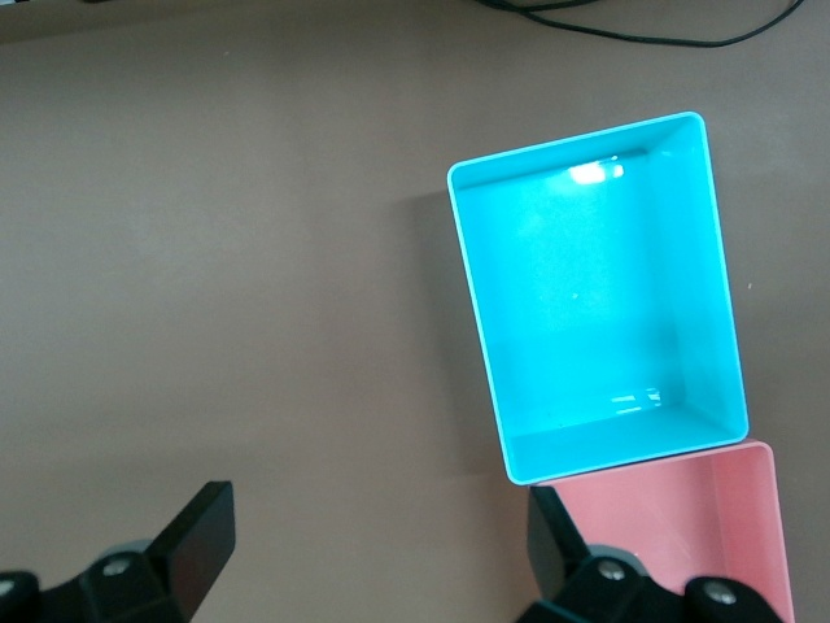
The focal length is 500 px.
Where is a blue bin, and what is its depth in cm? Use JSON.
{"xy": [589, 234], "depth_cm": 56.9}
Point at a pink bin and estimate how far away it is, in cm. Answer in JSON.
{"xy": [698, 513], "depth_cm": 59.2}
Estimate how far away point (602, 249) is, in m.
0.571
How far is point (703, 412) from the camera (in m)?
0.550
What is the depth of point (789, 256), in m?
0.566
